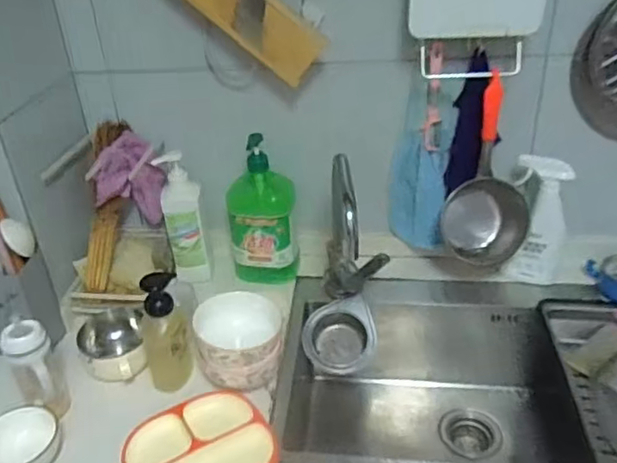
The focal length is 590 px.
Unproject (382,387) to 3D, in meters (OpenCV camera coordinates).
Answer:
(0.151, 0.321, 1.220)

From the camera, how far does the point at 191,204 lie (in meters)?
1.124

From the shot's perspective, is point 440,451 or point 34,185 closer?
point 34,185

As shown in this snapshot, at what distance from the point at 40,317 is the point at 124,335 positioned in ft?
0.509

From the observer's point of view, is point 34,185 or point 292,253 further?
point 292,253

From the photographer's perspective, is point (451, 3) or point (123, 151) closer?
point (451, 3)

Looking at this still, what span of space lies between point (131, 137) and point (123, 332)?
38.9 centimetres

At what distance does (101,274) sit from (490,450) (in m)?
0.812

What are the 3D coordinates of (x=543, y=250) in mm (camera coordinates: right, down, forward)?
(431, 36, 1112)

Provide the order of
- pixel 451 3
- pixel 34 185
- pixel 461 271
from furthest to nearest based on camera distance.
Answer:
pixel 461 271
pixel 34 185
pixel 451 3

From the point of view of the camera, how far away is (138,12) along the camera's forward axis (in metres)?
1.048

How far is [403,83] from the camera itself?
104.5cm

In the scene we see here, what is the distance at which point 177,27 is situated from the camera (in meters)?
1.063

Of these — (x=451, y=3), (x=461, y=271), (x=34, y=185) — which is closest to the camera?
(x=451, y=3)

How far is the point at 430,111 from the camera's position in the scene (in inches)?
40.43

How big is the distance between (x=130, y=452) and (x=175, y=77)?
68.8cm

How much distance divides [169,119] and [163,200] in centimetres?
18.1

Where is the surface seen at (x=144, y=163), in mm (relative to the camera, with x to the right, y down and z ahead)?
(-308, -128, 1083)

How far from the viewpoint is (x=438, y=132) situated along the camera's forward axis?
1.083 metres

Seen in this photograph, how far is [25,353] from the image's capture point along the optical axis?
82.8 cm

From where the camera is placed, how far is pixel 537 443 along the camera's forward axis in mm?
1150

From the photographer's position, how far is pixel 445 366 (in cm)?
119.2

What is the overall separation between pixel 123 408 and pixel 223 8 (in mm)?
695
